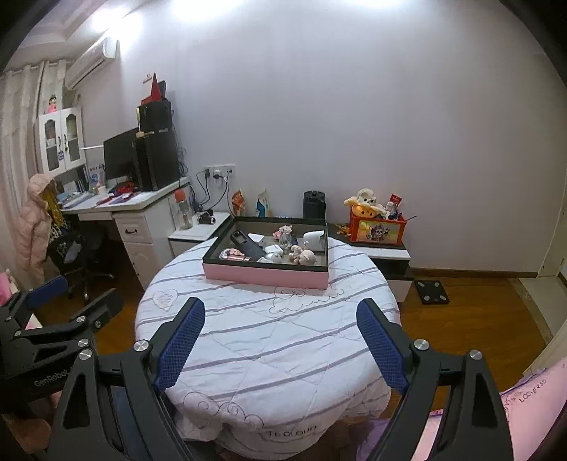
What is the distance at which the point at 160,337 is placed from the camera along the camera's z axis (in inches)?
3.07

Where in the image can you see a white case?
(274, 250)

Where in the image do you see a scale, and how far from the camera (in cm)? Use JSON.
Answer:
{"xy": [431, 291], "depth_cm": 134.1}

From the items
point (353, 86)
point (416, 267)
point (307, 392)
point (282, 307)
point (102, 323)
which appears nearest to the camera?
point (102, 323)

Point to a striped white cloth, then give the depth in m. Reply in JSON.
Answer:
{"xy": [269, 329], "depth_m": 0.372}

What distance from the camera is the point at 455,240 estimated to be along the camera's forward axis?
131.9cm

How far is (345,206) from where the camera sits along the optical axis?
1.40 meters

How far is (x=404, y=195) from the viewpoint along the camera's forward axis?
1274mm

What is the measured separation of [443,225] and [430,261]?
0.32 metres

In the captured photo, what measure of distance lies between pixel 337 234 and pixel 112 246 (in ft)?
8.00

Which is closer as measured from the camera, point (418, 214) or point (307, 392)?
point (307, 392)

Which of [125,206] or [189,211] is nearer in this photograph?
[125,206]

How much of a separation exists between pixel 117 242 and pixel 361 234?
2.56 meters

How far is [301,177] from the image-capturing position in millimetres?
1364

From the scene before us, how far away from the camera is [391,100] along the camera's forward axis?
100.1 cm

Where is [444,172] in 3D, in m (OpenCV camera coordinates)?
(1.128, -0.487, 1.118)

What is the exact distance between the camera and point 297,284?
468 millimetres

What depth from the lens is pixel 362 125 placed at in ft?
3.69

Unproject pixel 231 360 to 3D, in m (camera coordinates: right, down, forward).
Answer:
(-0.077, 0.191, 0.314)

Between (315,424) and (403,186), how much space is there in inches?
55.93
